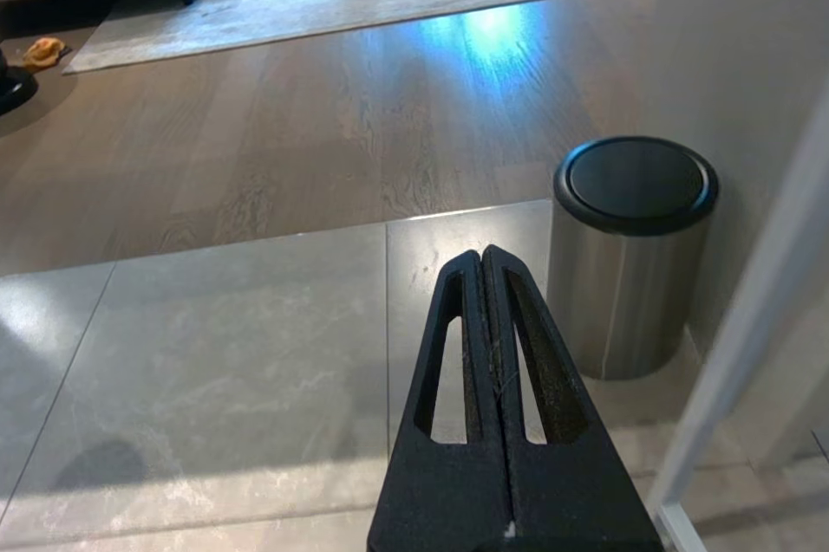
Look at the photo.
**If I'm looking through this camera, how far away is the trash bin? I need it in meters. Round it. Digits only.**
0.70

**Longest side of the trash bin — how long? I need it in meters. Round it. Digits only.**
0.35

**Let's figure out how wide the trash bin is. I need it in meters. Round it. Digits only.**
0.19

